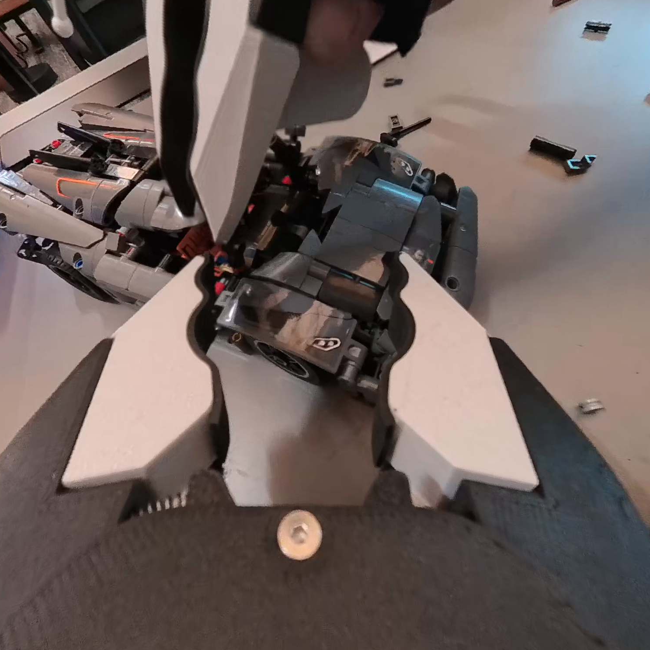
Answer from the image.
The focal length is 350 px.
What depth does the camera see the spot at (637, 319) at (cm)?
16.7 cm

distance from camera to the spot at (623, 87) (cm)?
23.0 cm

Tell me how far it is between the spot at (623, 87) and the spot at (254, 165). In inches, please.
10.9 in

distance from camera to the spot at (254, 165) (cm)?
9.9 cm

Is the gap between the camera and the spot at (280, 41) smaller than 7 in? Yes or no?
yes

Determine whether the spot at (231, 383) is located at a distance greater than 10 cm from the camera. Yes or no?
yes

